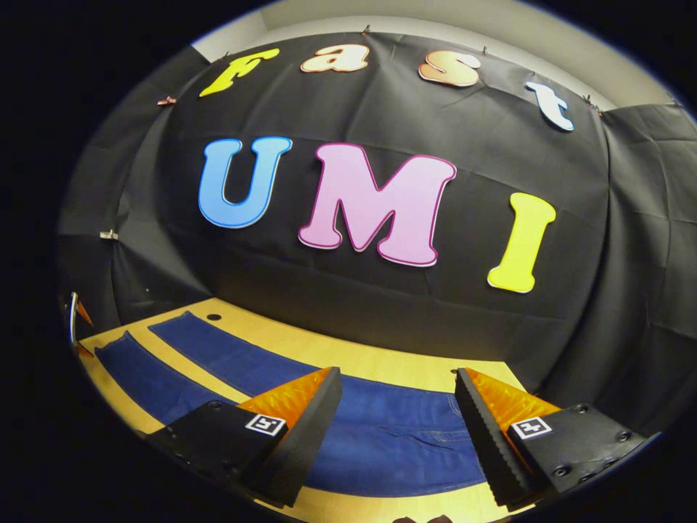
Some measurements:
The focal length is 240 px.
Please tell me whether the waist at (395, 442) or the spot at pixel (582, 186) is farther from the camera.
The spot at pixel (582, 186), by depth.
How far do you reckon the waist at (395, 442) is from the spot at pixel (592, 293)?
Around 0.931 m, point to point.
What's the camera depth reading for the spot at pixel (592, 293)?
Depth: 0.521 m.
